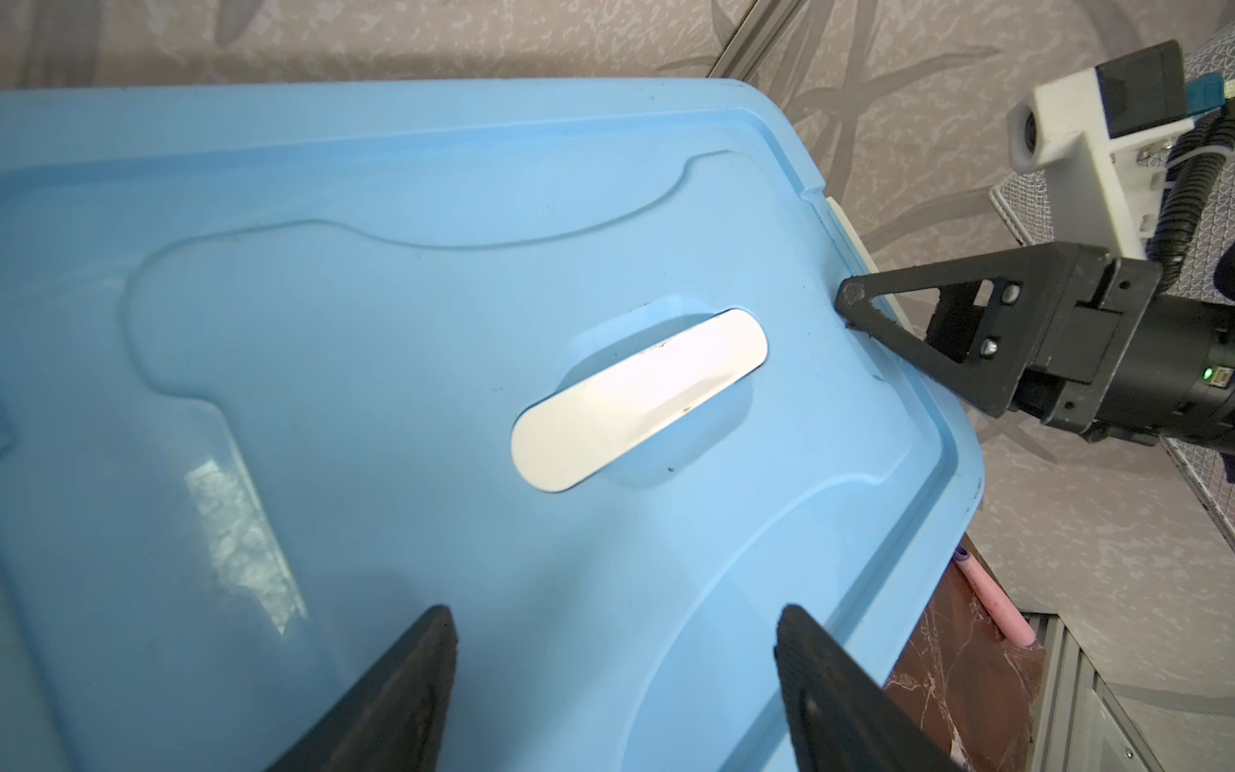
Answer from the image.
quick one: does the white handle move right or left to get to the blue lid?

Left

Suppose the fingers open to 0.4 inches. Is the white handle narrow enough to slip between them? Return a boolean.

False

Should the white handle go down or up in the frame in order to reach the blue lid?

Up

